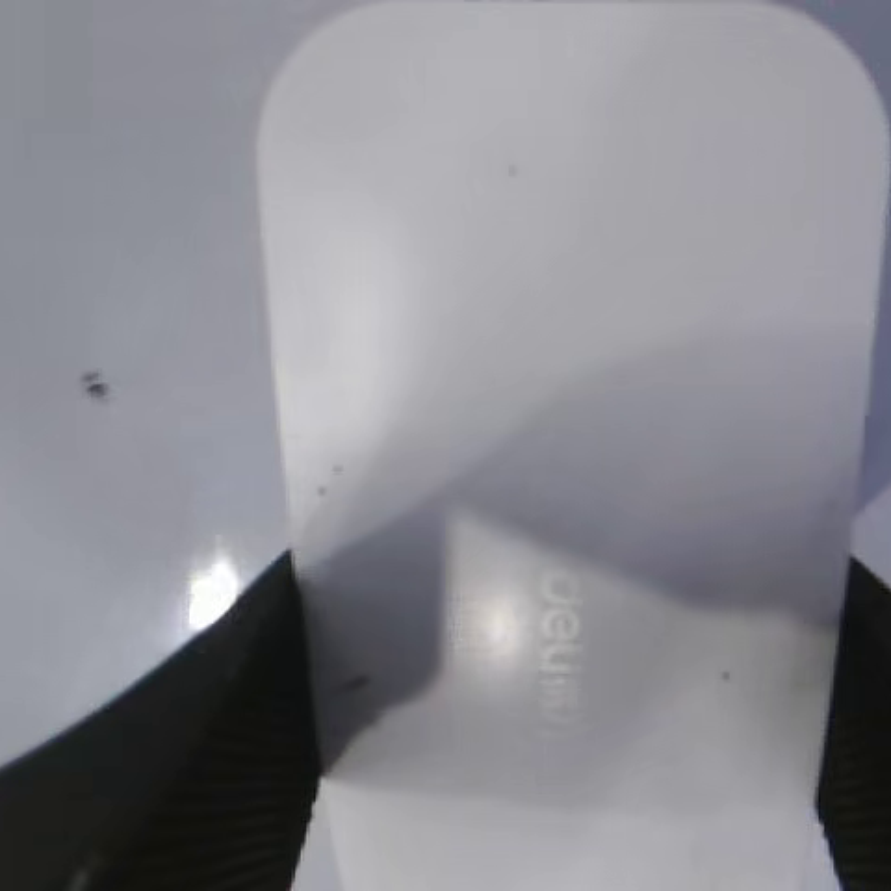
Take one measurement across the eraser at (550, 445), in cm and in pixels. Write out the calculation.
Real size ≈ 6.0 cm
Opposite edges: (283, 445), (862, 445)
Size in pixels = 862 - 283 = 579 px
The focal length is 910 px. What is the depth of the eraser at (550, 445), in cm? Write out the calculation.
Depth = focal length × real size / size in pixels = 910 × 6.0 / 579 = 9.4 cm
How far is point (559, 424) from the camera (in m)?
0.09
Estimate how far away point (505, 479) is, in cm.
9.6
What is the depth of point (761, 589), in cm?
9.9
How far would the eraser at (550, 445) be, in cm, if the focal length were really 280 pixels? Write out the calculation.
Depth = focal length × real size / size in pixels = 280 × 6.0 / 579 = 2.9 cm
